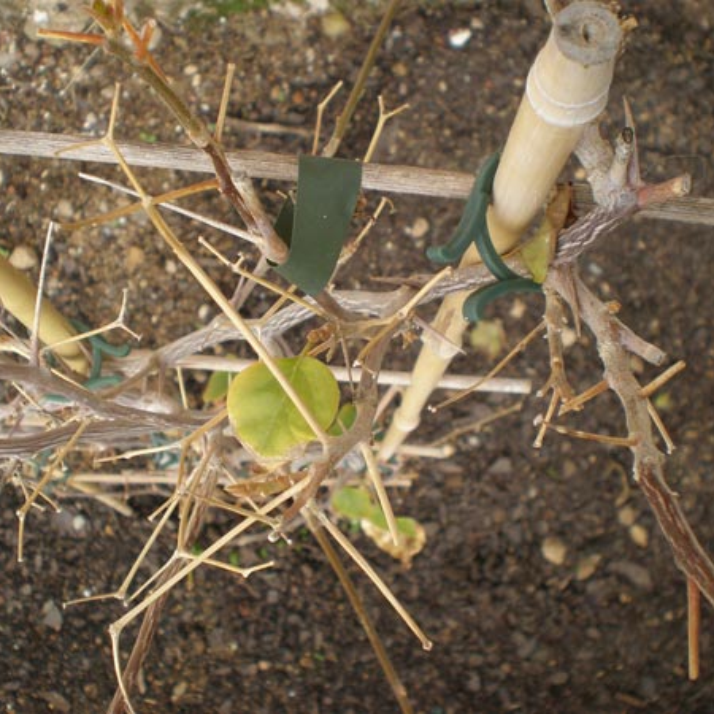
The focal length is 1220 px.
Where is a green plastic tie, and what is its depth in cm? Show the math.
Location: (483, 245)
Edge pixels: (481, 318), (484, 161)
Size in the image = √((484 − 481)² + (318 − 161)²) = 157 px
Real size ≈ 6.0 cm
Depth = focal length × real size / size in the image = 1220 × 6.0 / 157 = 46.6 cm
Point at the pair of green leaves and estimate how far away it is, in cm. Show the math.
Location: (276, 406)
Edge pixels: (232, 424), (337, 383)
Size in the image = √((337 − 232)² + (424 − 383)²) = 113 px
Real size ≈ 4.1 cm
Depth = focal length × real size / size in the image = 1220 × 4.1 / 113 = 44.3 cm
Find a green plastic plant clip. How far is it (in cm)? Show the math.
Location: (318, 219)
Edge pixels: (300, 287), (333, 159)
Size in the image = √((333 − 300)² + (287 − 159)²) = 132 px
Real size ≈ 4.7 cm
Depth = focal length × real size / size in the image = 1220 × 4.7 / 132 = 43.4 cm
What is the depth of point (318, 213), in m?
0.435
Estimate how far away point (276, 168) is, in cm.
45.4
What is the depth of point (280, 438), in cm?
44.3
